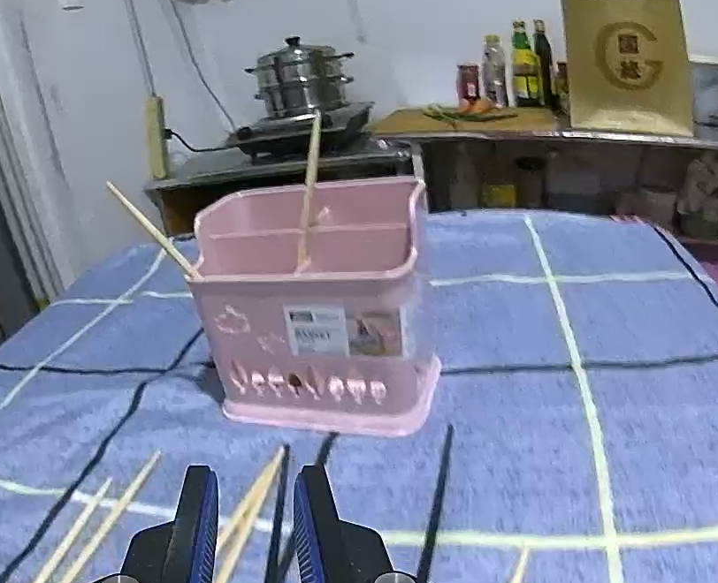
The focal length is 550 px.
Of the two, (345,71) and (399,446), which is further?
(345,71)

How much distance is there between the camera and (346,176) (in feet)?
4.462

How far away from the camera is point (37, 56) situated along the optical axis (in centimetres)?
105.2

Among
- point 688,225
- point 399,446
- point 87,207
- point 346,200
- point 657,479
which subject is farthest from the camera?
point 688,225

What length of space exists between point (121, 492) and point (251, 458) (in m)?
0.089

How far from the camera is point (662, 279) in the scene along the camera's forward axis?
18.86 inches

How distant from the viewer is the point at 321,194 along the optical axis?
0.387 m

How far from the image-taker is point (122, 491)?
30.8 cm

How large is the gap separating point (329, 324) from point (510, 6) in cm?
148.1

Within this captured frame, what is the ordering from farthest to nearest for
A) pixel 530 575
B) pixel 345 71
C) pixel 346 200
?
1. pixel 345 71
2. pixel 346 200
3. pixel 530 575

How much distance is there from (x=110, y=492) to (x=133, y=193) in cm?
123.9

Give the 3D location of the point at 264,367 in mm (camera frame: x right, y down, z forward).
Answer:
(-61, 49, 350)

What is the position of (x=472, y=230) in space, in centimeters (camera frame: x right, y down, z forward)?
(13.5, -7.2, 63.0)

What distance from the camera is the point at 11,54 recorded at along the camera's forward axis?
3.348ft

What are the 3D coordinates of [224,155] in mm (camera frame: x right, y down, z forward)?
(-390, -412, 1562)

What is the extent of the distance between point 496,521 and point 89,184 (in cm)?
128.9

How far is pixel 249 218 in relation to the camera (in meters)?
0.403

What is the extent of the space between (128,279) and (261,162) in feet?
2.562

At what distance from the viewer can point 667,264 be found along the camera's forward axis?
50.4cm

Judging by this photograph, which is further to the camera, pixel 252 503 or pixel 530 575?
pixel 252 503

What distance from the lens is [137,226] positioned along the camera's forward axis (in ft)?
4.615

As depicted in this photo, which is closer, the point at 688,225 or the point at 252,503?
the point at 252,503

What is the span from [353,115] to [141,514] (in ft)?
4.099
